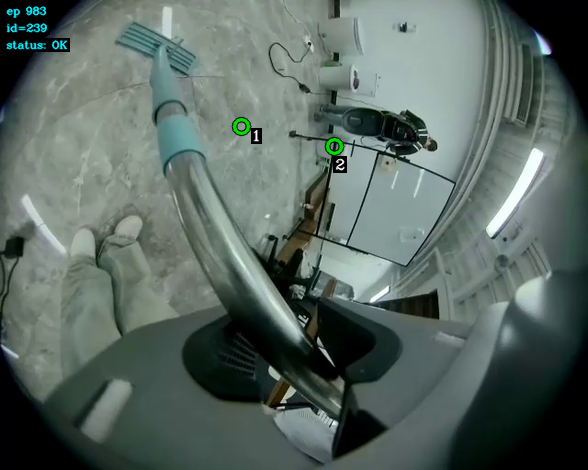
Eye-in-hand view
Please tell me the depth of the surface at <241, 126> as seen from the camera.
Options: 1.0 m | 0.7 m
0.7 m
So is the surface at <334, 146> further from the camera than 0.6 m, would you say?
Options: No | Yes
Yes
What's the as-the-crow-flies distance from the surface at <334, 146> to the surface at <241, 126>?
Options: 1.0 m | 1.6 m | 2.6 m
1.0 m
